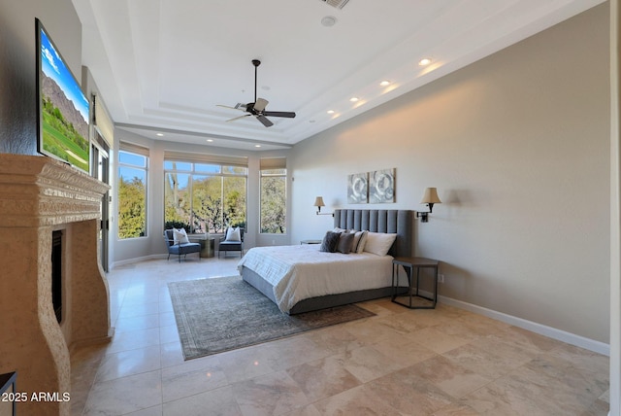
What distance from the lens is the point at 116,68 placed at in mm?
4059

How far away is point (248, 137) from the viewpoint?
24.7 feet

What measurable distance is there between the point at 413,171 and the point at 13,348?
465cm

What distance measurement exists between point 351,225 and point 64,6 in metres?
4.89

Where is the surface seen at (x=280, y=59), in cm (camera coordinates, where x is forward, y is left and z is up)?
(416, 43, 213)

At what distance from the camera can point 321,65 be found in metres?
4.29

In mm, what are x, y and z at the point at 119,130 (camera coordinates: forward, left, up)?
(6500, 4291, 1736)

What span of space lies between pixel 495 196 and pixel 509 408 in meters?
2.37

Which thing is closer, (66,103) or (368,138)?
(66,103)

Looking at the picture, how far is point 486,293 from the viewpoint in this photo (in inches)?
143

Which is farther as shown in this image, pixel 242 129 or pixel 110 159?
pixel 242 129

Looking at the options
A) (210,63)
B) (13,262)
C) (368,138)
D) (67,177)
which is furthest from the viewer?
(368,138)

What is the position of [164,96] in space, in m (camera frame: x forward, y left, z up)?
(5.48, 2.77, 2.11)

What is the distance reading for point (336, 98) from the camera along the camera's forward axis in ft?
17.5

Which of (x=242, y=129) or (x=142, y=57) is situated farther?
(x=242, y=129)

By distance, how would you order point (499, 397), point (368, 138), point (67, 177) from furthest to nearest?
point (368, 138) > point (499, 397) > point (67, 177)

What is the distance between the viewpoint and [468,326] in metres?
3.33

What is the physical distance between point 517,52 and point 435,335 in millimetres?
3343

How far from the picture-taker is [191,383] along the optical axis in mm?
2209

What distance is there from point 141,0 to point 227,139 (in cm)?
466

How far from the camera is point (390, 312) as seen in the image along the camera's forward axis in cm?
377

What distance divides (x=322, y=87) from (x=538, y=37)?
2988mm

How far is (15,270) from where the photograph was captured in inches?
53.2
